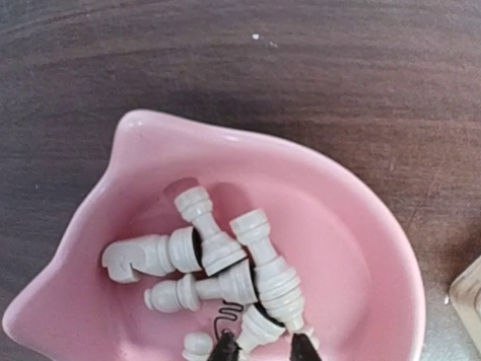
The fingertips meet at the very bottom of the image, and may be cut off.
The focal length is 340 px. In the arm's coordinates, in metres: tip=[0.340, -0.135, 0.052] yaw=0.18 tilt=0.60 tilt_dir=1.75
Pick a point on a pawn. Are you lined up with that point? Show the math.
Pawn: at (222, 251)
Going straight down, the gripper lands at: (265, 330)
Gap right in the picture ≈ -0.015 m
Gap up in the picture ≈ 0.029 m
Picture right, in the arm's axes = (cos(yaw), sin(yaw)) = (cos(0.18), sin(0.18)) = (0.984, 0.179)
Picture up, in the arm's axes = (-sin(yaw), cos(yaw)) = (-0.179, 0.984)
Move = gap right × picture right + gap up × picture up = -0.015 × (0.984, 0.179) + 0.029 × (-0.179, 0.984) = (-0.020, 0.026) m
Target = tip + move = (0.340, -0.135) + (-0.020, 0.026) = (0.320, -0.109) m
Distance to move = √((-0.020)² + 0.026²) = 0.033 m
Lined up (within 0.02 m)? 0.033 ≥ 0.02, so no
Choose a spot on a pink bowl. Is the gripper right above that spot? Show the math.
Pink bowl: at (118, 349)
Going straight down, the gripper lands at: (265, 330)
Gap right in the picture ≈ -0.061 m
Gap up in the picture ≈ -0.015 m
Picture right, in the arm's axes = (cos(yaw), sin(yaw)) = (cos(0.18), sin(0.18)) = (0.984, 0.179)
Picture up, in the arm's axes = (-sin(yaw), cos(yaw)) = (-0.179, 0.984)
Move = gap right × picture right + gap up × picture up = -0.061 × (0.984, 0.179) + (-0.015) × (-0.179, 0.984) = (-0.057, -0.026) m
Target = tip + move = (0.340, -0.135) + (-0.057, -0.026) = (0.283, -0.161) m
Distance to move = √((-0.057)² + (-0.026)²) = 0.063 m
Lined up (within 0.02 m)? 0.063 ≥ 0.02, so no
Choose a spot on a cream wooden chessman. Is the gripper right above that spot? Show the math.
Cream wooden chessman: at (149, 255)
Going straight down, the gripper lands at: (265, 330)
Gap right in the picture ≈ -0.042 m
Gap up in the picture ≈ 0.027 m
Picture right, in the arm's axes = (cos(yaw), sin(yaw)) = (cos(0.18), sin(0.18)) = (0.984, 0.179)
Picture up, in the arm's axes = (-sin(yaw), cos(yaw)) = (-0.179, 0.984)
Move = gap right × picture right + gap up × picture up = -0.042 × (0.984, 0.179) + 0.027 × (-0.179, 0.984) = (-0.046, 0.019) m
Target = tip + move = (0.340, -0.135) + (-0.046, 0.019) = (0.294, -0.116) m
Distance to move = √((-0.046)² + 0.019²) = 0.050 m
Lined up (within 0.02 m)? 0.050 ≥ 0.02, so no
